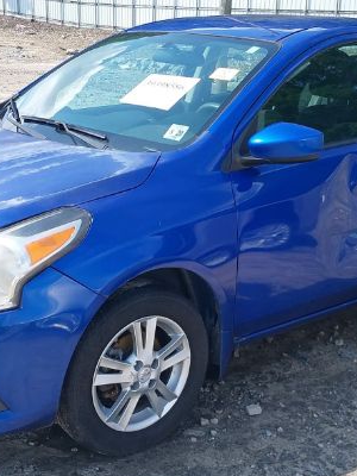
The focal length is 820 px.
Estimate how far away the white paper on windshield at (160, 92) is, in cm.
401.8
